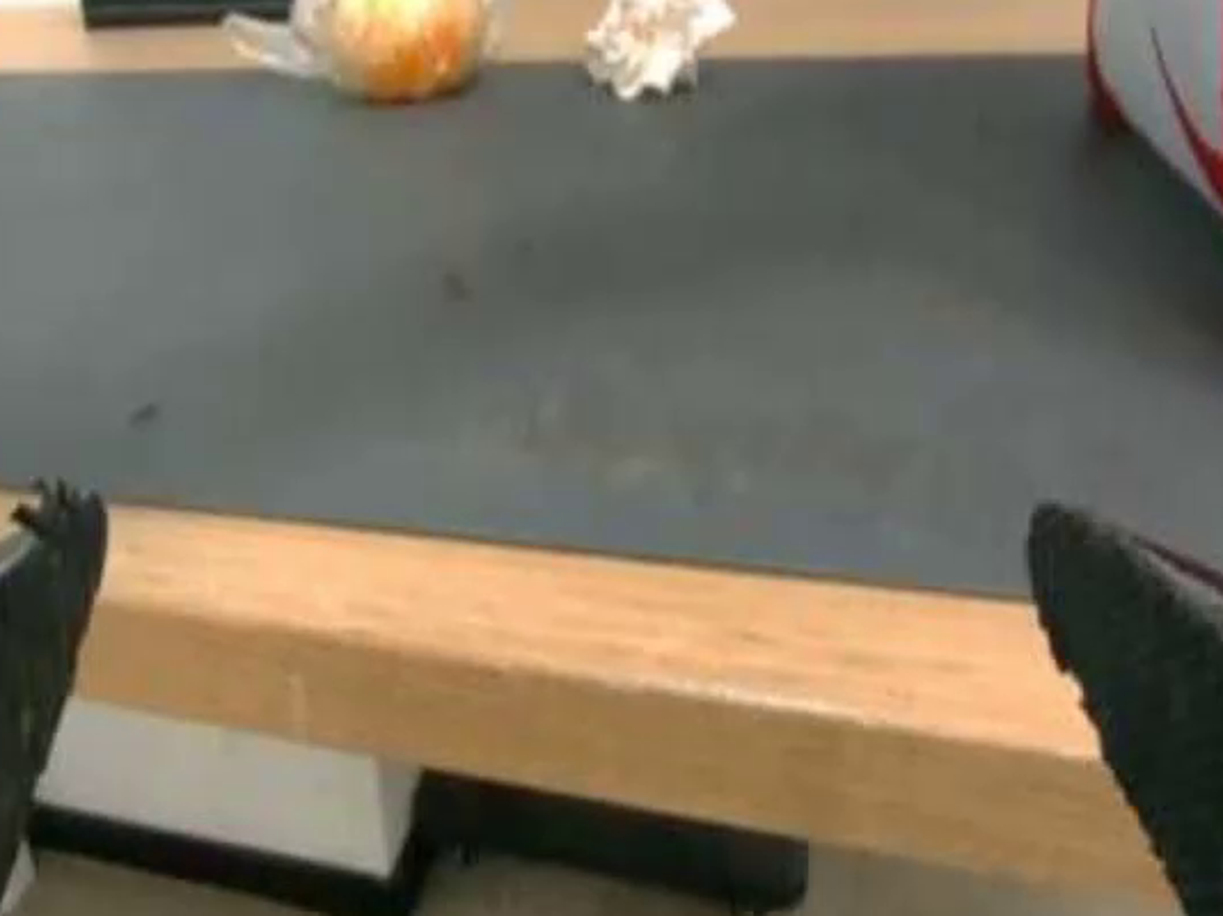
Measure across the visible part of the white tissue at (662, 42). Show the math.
Real span ≈ 4.9 cm
Endpoints: (602, 17), (697, 57)
Span in pixels = √((697 - 602)² + (57 - 17)²) = 103 px
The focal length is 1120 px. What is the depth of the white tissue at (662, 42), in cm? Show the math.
Depth = focal length × real span / span in pixels = 1120 × 4.9 / 103 = 53.3 cm
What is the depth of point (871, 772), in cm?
20.5
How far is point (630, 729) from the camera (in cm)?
21.8
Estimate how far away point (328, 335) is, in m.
0.338
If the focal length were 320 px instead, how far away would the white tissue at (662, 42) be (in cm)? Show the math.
Depth = focal length × real span / span in pixels = 320 × 4.9 / 103 = 15.2 cm
